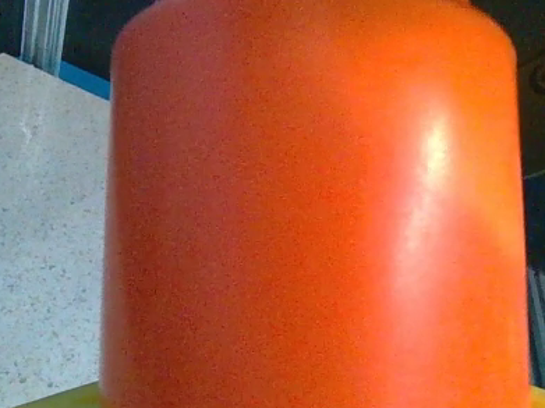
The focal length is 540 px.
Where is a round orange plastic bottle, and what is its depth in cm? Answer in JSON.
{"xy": [305, 220], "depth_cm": 5.4}
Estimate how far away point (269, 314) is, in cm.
5.3
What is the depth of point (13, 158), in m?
0.539
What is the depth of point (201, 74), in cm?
5.7
